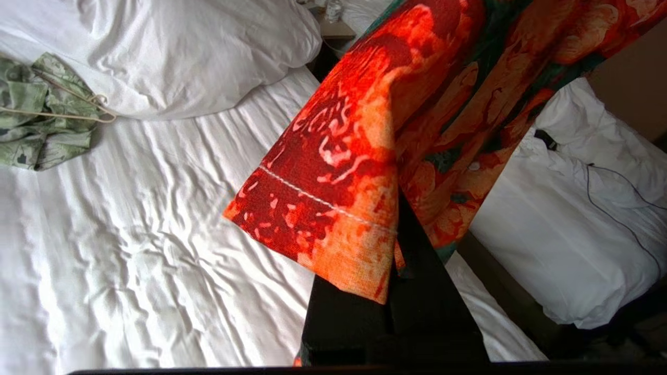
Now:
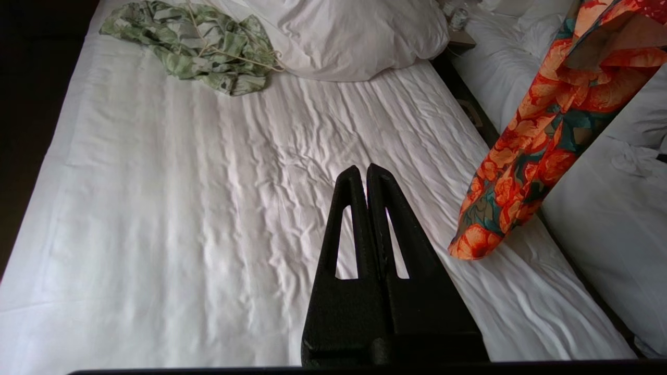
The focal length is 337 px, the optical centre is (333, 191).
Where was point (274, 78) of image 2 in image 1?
[106, 129]
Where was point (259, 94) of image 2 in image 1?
[85, 157]
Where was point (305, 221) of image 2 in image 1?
[164, 334]
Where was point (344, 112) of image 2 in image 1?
[206, 158]
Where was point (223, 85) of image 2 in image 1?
[20, 159]
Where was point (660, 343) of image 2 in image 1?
[563, 311]
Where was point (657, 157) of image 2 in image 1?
[536, 135]
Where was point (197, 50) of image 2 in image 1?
out of view
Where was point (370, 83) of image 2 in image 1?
[237, 110]
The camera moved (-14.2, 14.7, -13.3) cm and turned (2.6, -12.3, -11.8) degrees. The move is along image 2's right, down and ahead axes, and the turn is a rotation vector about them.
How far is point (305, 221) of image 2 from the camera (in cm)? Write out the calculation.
In image 1: (164, 334)
Lens distortion: small
With the camera's turn undone = (164, 334) rotated by (-2.6, 12.3, 11.8) degrees = (220, 311)
Disparity in y = 311 - 221 = 90 px
Pixels from centre = 311 - 191 = 120 px
Depth = (focal length * move down - pixels from centre * move ahead) / disparity = (337 * 14.7 - 120 * (-13.3)) / 90 = (4953.9 - (-1596)) / 90 = 6549.9 / 90 = 72.8 cm
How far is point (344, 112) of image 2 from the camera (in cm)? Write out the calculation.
In image 1: (206, 158)
Lens distortion: small
With the camera's turn undone = (206, 158) rotated by (-2.6, 12.3, 11.8) degrees = (291, 158)
Disparity in x = 291 - 344 = -53 px
Pixels from centre = 291 - 333 = -42 px
Depth = (focal length * move right - pixels from centre * move ahead) / disparity = (337 * (-14.2) - (-42) * (-13.3)) / (-53) = (-4785.4 - 558.6) / (-53) = -5344 / (-53) = 100.8 cm
